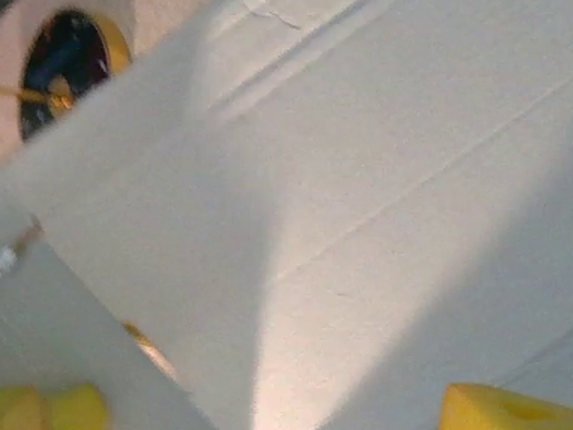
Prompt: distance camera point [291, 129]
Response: Around 19.2 cm.

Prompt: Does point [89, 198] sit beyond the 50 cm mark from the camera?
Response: No.

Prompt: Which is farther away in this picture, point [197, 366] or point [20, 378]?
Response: Point [197, 366].

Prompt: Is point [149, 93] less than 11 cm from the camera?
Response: No.

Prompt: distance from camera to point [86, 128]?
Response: Around 18.2 cm.

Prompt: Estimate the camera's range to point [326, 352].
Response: Around 22.4 cm.

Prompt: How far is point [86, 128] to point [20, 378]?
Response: Around 8.4 cm.

